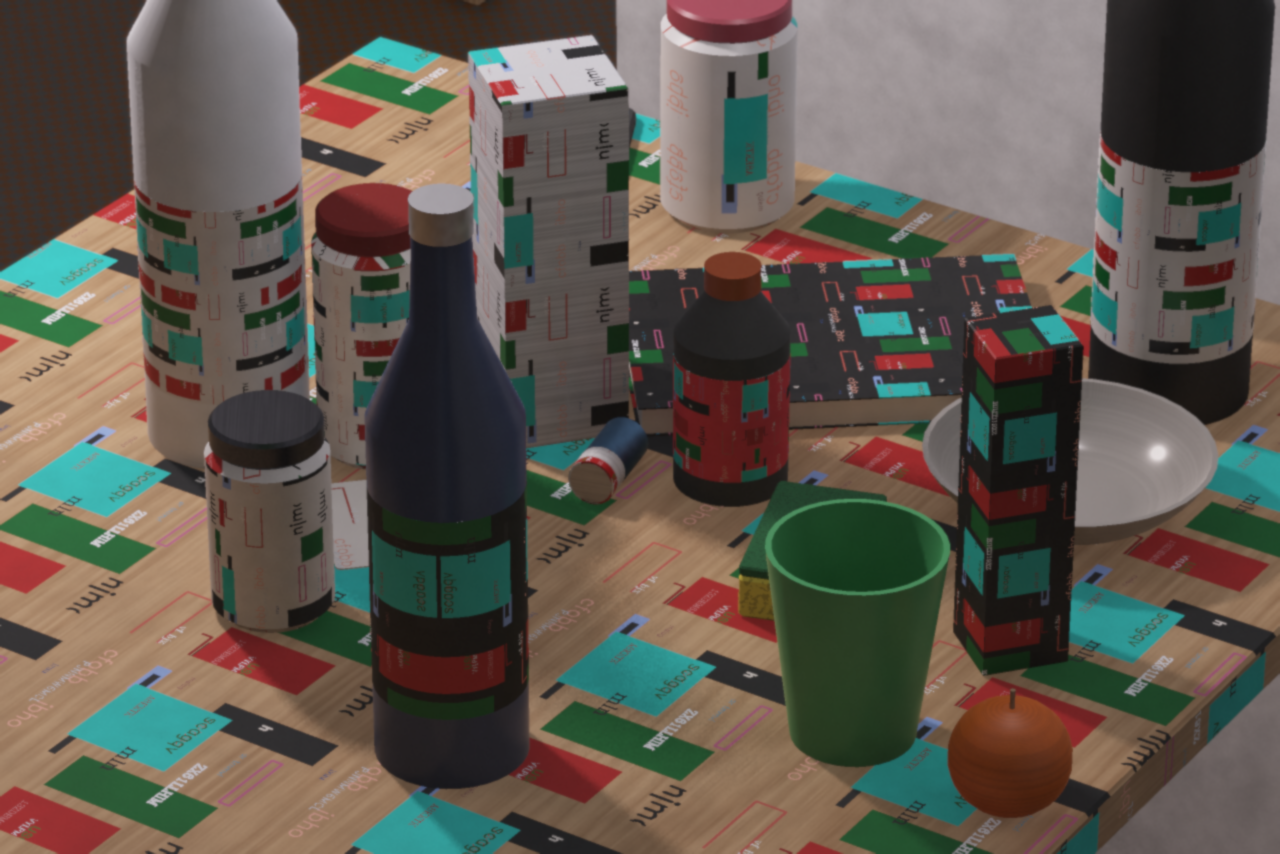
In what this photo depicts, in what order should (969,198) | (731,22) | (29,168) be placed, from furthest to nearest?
1. (29,168)
2. (969,198)
3. (731,22)

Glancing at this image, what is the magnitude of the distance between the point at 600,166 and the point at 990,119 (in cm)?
67.9

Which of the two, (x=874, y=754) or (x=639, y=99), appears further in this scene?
(x=639, y=99)

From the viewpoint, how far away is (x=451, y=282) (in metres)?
2.40

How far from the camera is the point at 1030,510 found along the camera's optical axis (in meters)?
2.56

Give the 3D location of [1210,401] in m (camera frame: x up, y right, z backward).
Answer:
(0.014, 0.307, -2.815)

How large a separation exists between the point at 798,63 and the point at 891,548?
0.93 meters

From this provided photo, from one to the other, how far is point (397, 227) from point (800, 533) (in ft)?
1.01

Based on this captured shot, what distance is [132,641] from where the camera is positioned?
263.2 centimetres

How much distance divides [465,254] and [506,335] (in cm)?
35.8

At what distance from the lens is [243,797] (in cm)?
251.1

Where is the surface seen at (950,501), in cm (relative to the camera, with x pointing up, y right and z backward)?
(-3.9, 16.4, -275.2)

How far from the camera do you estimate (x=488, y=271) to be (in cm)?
277.5

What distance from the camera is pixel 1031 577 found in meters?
2.58

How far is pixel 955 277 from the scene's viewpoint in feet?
9.61

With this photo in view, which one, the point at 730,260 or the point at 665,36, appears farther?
the point at 665,36

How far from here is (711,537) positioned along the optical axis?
2.72 meters
